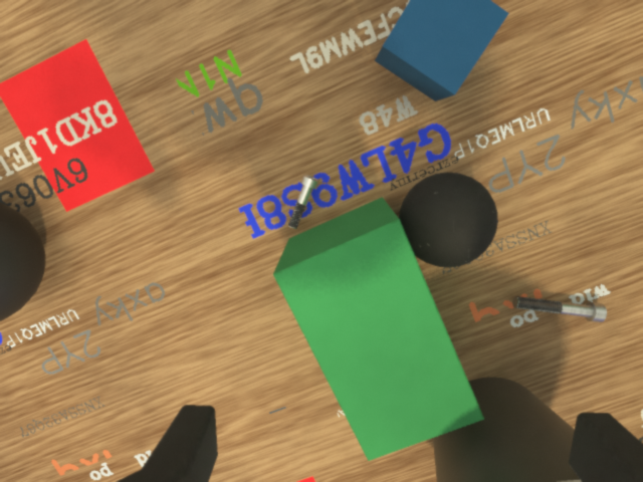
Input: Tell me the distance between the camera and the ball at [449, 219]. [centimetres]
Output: roughly 16.0 cm
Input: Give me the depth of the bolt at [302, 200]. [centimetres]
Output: roughly 19.3 cm
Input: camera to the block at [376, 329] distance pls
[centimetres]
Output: roughly 15.4 cm
